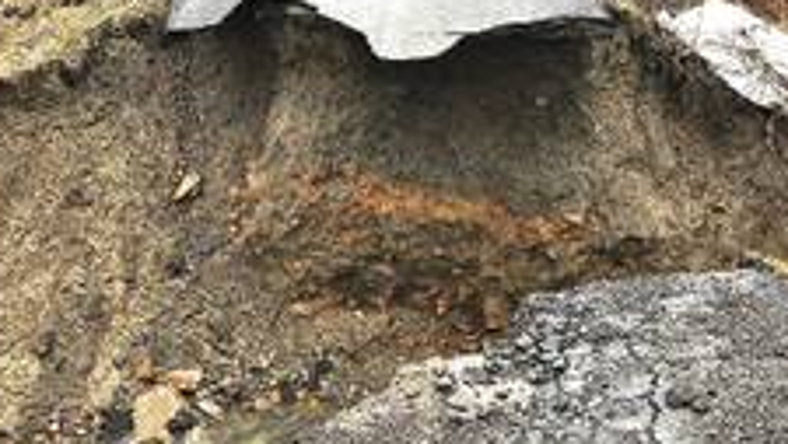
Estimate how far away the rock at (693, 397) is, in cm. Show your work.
Opposite edges: (664, 393), (714, 402)
Physical span ~ 36.2 cm
Span in pixels = sqrt((714 - 664)**2 + (402 - 393)**2) = 51 px
Focal length ~ 1330 px
Depth = focal length * physical span / span in pixels = 1330 * 36.2 / 51 = 944.0 cm
